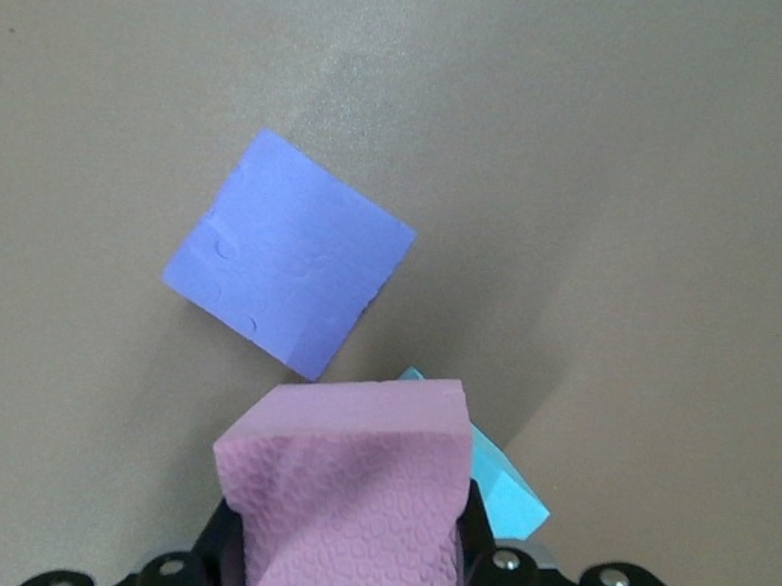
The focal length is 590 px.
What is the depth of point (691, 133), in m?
0.256
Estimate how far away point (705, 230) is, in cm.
26.2
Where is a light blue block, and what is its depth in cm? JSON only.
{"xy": [516, 510], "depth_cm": 20.4}
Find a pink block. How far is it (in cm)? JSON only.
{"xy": [347, 475], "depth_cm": 13.6}
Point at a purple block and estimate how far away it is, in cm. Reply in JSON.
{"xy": [289, 254], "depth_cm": 18.6}
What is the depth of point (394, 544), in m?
0.134
